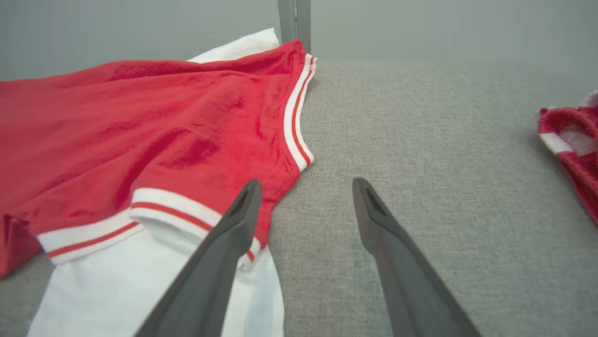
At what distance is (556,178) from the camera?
0.165 m

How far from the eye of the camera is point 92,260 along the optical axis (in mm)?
130

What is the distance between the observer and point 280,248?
139 millimetres

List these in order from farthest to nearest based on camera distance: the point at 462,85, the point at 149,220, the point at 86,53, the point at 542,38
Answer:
1. the point at 86,53
2. the point at 542,38
3. the point at 462,85
4. the point at 149,220

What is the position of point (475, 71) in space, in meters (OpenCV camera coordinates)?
(0.227, -0.122, 0.286)

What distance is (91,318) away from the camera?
4.44 inches

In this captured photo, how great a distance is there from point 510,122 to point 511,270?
153 millimetres

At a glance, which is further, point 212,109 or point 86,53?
point 86,53

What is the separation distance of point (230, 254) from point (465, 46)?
0.741 m

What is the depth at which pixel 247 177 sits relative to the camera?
6.40 inches

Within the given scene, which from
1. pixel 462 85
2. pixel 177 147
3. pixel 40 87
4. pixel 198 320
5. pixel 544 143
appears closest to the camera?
pixel 198 320

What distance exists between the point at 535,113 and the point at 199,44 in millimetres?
684

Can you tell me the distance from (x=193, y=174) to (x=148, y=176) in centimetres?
2.5

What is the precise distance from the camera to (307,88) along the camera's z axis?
24.6 cm

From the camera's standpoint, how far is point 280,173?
16.2 centimetres

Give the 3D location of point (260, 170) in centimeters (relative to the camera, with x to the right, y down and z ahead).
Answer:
(-2.7, 0.2, 16.6)

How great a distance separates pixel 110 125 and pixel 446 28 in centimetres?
69.5

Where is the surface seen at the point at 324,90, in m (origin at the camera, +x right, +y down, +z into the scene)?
(0.030, -0.086, 0.255)

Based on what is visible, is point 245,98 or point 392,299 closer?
point 392,299

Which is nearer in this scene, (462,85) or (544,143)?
(544,143)

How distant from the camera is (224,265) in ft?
0.234

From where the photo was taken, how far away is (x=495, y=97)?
0.241m

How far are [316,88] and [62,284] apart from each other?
0.257m
